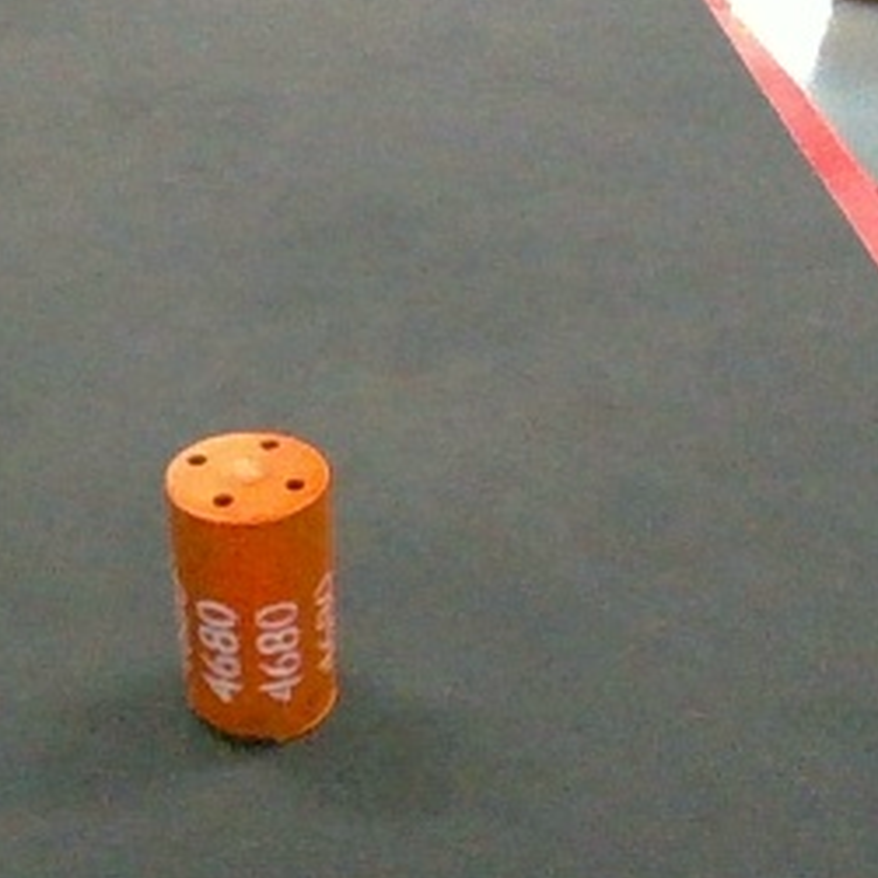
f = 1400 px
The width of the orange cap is 42 mm.
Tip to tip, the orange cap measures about 88 mm.
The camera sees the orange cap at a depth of 367 mm.
